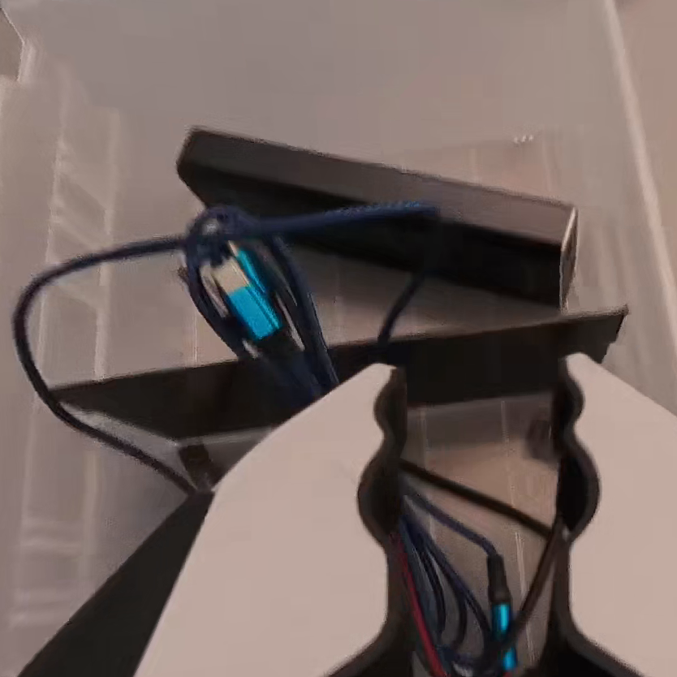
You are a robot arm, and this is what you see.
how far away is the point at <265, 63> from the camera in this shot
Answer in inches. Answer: Around 11.7 in.
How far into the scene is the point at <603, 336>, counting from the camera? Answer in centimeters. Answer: It's 20.8 cm away.
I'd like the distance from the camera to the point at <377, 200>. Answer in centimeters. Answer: It's roughly 26.5 cm from the lens.
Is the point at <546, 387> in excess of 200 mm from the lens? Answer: yep
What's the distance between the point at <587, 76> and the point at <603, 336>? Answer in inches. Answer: About 4.1 in.
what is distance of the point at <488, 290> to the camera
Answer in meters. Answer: Its depth is about 0.281 m.
